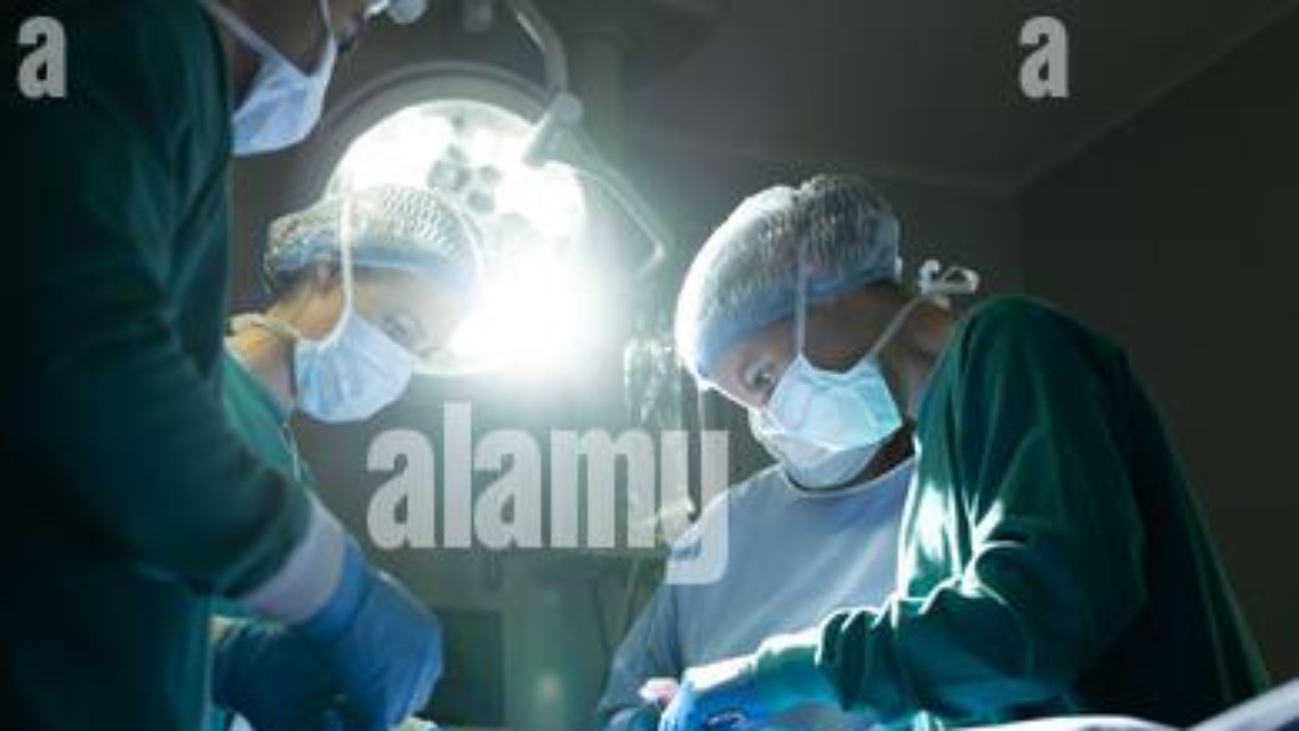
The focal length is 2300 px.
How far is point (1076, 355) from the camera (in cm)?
187.7
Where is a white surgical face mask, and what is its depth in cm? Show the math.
Location: (839, 402)
Edges: (786, 468), (956, 268)
Apparent size = sqrt((956 - 786)^2 + (468 - 268)^2) = 262 px
Physical size: about 24.7 cm
Distance = focal length * physical size / apparent size = 2300 * 24.7 / 262 = 216.8 cm
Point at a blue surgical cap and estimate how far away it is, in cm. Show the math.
Location: (776, 258)
Edges: (676, 328), (886, 201)
Apparent size = sqrt((886 - 676)^2 + (328 - 201)^2) = 245 px
Physical size: about 22.9 cm
Distance = focal length * physical size / apparent size = 2300 * 22.9 / 245 = 215.0 cm
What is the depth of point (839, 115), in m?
2.94
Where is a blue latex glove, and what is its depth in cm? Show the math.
Location: (375, 649)
Edges: (352, 539), (392, 725)
Apparent size = sqrt((392 - 352)^2 + (725 - 539)^2) = 190 px
Physical size: about 13.4 cm
Distance = focal length * physical size / apparent size = 2300 * 13.4 / 190 = 162.2 cm
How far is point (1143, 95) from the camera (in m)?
2.88
